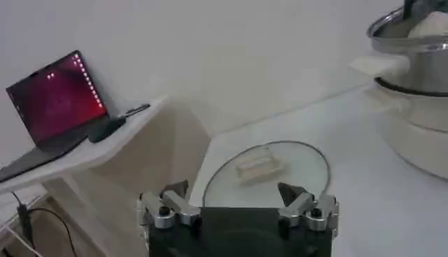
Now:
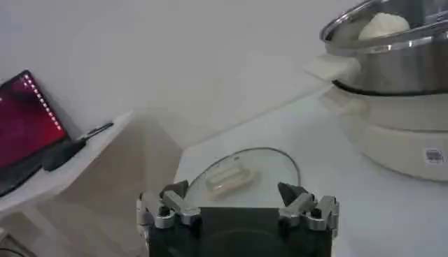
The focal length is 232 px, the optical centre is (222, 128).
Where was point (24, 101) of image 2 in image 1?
[72, 78]
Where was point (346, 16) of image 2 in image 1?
[397, 13]
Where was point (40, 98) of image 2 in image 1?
[86, 77]
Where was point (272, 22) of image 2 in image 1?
[314, 17]
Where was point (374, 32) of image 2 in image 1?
[426, 30]
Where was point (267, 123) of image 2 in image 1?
[298, 117]
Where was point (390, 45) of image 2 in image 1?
[445, 44]
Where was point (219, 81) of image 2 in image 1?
[254, 72]
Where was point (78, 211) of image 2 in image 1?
[109, 184]
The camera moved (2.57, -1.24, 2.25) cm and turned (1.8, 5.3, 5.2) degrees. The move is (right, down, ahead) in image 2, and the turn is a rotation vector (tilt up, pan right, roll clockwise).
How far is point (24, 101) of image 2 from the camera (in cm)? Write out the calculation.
Same point in image 1: (72, 78)
Lens distortion: small
Without the rotation = (72, 78) rotated by (-1.8, -5.3, -5.2) degrees = (37, 98)
Disparity in x = 37 - 24 = 13 px
Pixels from centre = 37 - 222 = -185 px
Depth = (focal length * move right - pixels from centre * move ahead) / disparity = (232 * 2.57 - (-185) * 2.25) / 13 = (596.24 - (-416.25)) / 13 = 1012.49 / 13 = 77.9 cm
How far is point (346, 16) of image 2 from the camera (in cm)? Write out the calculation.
Same point in image 1: (397, 13)
Lens distortion: small
Without the rotation = (397, 13) rotated by (-1.8, -5.3, -5.2) degrees = (353, 15)
Disparity in x = 353 - 346 = 7 px, too small to triangulate
Estimated depth ≈ 41.0 cm
